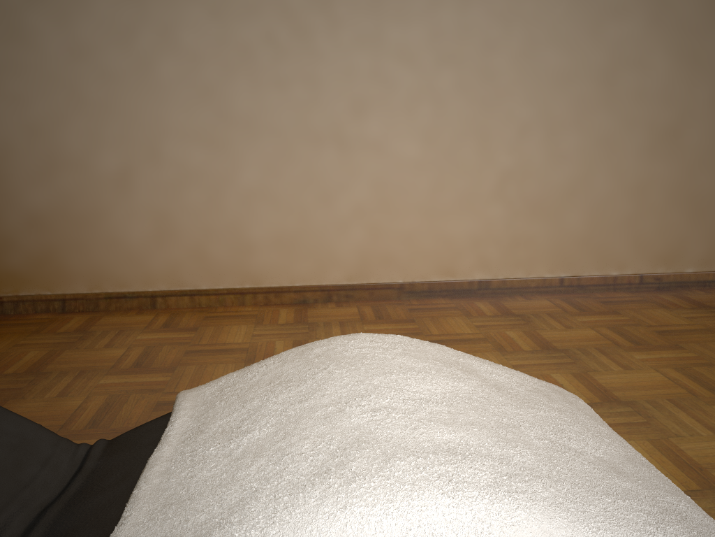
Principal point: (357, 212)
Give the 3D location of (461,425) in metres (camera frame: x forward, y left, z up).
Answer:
(0.82, -0.14, -0.28)

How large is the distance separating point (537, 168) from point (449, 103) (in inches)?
24.2

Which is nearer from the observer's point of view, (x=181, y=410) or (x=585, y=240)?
(x=181, y=410)

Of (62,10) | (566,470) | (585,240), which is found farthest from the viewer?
(585,240)

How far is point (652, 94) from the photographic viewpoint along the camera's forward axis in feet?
11.2

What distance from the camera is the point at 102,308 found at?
3.27m

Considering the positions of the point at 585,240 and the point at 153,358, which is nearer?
the point at 153,358

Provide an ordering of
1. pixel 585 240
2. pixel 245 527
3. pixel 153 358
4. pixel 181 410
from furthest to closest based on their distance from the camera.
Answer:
pixel 585 240, pixel 153 358, pixel 181 410, pixel 245 527

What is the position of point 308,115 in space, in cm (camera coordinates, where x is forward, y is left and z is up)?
(325, 26, 51)

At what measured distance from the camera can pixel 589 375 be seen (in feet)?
7.52

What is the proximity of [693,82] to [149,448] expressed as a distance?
3448 millimetres

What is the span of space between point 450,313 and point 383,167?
845 mm

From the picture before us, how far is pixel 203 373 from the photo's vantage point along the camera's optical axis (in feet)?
7.77

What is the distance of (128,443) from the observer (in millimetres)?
1084

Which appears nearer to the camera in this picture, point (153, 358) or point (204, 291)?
point (153, 358)

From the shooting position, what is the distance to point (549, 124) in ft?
11.1

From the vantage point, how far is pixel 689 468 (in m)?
1.64

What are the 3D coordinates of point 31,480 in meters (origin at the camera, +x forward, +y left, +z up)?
(1.01, 0.53, -0.44)

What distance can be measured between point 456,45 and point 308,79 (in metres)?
0.81

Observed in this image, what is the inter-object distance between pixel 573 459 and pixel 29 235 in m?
3.10

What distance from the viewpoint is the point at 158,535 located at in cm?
70

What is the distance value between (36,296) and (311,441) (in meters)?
2.93

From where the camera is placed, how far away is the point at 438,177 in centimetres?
336
